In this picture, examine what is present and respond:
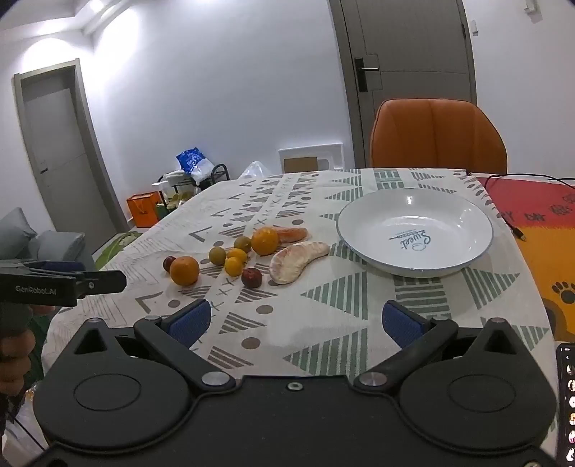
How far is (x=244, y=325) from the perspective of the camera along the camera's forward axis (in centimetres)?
26.7

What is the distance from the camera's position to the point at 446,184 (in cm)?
47.5

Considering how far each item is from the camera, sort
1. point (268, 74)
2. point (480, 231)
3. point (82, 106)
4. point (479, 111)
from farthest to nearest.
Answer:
1. point (82, 106)
2. point (268, 74)
3. point (479, 111)
4. point (480, 231)

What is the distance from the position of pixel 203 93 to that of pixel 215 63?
0.26 meters

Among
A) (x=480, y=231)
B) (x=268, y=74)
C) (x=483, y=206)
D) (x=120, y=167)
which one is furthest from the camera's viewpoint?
(x=120, y=167)

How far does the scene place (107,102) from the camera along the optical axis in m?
2.01

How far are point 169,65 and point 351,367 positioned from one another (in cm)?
239.7

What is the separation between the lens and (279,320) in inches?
10.51

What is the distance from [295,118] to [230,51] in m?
0.72

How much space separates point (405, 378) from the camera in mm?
57

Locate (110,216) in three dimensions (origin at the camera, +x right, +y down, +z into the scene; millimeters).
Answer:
(-2069, -227, 2475)

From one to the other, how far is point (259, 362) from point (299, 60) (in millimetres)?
1828

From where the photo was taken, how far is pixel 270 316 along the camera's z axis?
0.900 feet

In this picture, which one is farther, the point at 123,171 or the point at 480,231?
the point at 123,171

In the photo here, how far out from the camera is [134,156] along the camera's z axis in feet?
7.44

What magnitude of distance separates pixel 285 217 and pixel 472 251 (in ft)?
0.97

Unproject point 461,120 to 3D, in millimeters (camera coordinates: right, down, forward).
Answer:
(551, -387, 704)

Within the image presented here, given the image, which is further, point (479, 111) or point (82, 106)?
point (82, 106)

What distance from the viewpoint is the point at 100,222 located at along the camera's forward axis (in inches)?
92.54

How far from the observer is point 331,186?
543 mm

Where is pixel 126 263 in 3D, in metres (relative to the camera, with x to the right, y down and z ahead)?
(-0.313, 0.049, 0.425)

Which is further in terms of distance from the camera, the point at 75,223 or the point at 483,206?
the point at 75,223

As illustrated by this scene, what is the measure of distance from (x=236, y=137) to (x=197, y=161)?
36.9cm
